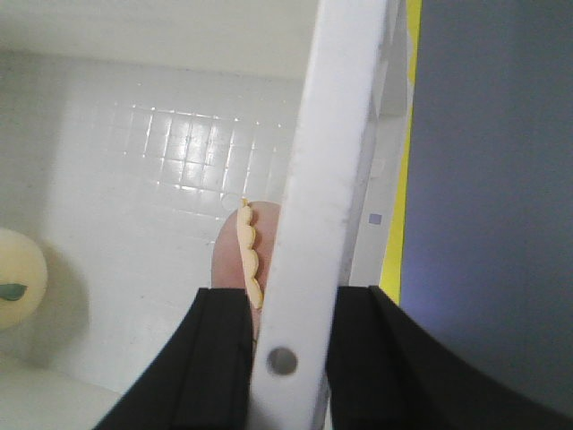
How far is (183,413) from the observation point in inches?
2.78

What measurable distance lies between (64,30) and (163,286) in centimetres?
22.4

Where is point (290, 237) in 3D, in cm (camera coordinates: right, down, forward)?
(0.1, 0.7, 8.2)

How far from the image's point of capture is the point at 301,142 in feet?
0.275

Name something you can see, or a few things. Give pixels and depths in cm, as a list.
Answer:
- pale cream-yellow toy [18,290]: 37.0 cm

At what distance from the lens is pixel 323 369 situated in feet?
0.261

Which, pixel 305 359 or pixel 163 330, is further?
pixel 163 330

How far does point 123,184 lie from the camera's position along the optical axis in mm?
422

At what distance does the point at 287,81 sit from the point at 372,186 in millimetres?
175

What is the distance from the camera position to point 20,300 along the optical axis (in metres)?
0.376

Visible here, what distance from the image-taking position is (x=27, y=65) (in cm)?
54.9

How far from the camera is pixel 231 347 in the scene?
0.088 m

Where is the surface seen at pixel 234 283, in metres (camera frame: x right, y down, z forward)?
(-0.031, 0.050, 0.265)

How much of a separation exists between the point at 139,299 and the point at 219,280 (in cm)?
13.8

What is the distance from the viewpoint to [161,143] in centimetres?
40.7

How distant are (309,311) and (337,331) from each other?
19 mm

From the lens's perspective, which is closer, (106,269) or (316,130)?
(316,130)
